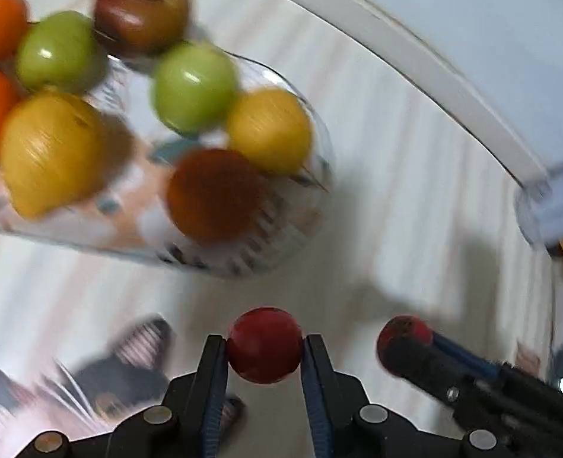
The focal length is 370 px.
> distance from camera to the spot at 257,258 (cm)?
Approx. 23.9 centimetres
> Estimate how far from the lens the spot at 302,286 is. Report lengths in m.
Approx. 0.249 metres
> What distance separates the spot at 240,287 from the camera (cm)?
Approx. 23.1 centimetres
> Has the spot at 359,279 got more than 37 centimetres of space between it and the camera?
Nope
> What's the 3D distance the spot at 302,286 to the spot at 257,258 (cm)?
Approx. 3.8 centimetres
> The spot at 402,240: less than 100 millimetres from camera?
Nope
